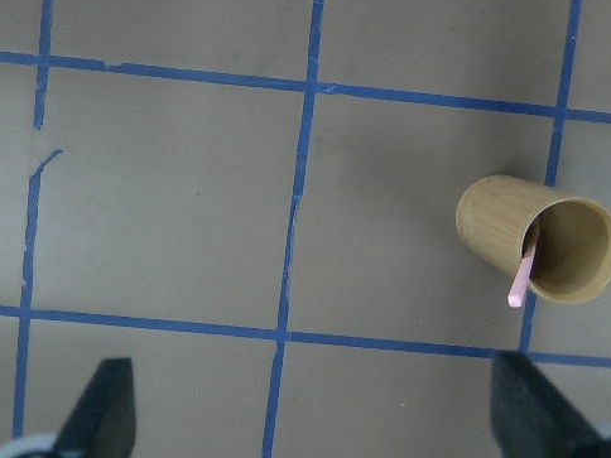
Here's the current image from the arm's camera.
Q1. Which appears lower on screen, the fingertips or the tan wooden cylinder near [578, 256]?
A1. The fingertips are lower in the picture.

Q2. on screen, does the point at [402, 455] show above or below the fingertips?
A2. In the photo, the point at [402, 455] is below the fingertips.

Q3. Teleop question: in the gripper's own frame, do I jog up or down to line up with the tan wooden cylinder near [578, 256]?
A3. In the end effector's frame, pointing straight at the tan wooden cylinder near [578, 256] requires the gripper to move down.

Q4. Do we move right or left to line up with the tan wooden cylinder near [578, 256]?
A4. With the gripper as reference, the tan wooden cylinder near [578, 256] sits to the right.

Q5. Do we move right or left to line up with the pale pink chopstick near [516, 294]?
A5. With the gripper as reference, the pale pink chopstick near [516, 294] sits to the right.

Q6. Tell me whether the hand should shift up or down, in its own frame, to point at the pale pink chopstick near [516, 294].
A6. For pointing at the pale pink chopstick near [516, 294], the required vertical shift in gripper coordinates is down.

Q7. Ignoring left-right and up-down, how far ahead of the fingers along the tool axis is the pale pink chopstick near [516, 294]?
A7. The approach depth from the fingertips to the pale pink chopstick near [516, 294] is about 18.6 centimeters.

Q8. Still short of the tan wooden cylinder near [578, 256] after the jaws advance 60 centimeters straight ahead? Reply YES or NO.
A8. NO

